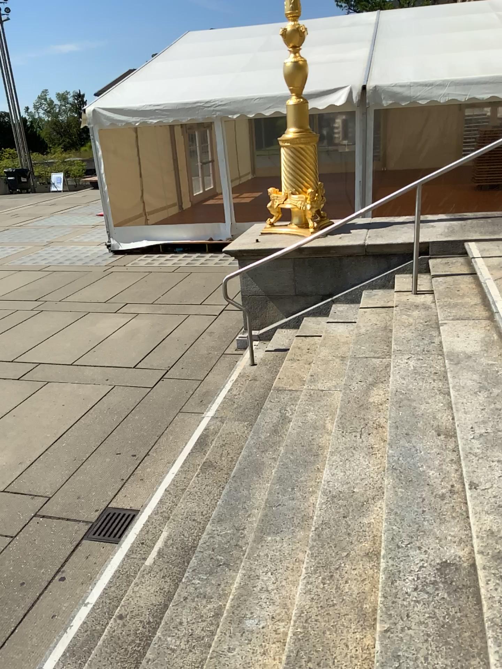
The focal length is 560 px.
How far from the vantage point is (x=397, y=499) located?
234 centimetres

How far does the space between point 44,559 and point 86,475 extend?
81 cm

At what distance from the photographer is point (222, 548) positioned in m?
2.74

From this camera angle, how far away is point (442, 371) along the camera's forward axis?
3209 mm

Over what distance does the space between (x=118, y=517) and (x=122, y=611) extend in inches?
38.1

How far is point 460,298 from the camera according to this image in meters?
4.38

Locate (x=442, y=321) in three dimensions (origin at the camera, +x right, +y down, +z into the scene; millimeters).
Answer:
(1370, -41, 3963)

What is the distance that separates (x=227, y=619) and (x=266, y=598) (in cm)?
17

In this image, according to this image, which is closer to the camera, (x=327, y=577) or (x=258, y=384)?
(x=327, y=577)

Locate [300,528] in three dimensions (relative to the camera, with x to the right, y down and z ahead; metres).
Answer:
(0.24, 0.93, 2.58)

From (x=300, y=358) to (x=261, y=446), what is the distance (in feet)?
4.65

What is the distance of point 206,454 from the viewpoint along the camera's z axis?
3.84 meters

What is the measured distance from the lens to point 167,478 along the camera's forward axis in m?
3.73

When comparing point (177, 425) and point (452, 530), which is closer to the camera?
point (452, 530)

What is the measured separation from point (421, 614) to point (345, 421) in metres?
1.57

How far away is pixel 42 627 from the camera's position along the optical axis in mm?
2809

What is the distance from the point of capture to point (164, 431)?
448 centimetres

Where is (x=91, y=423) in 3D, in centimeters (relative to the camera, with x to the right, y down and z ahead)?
(-136, 82, 476)

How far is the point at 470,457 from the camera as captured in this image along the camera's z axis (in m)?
2.37

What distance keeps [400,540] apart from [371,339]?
2469 mm
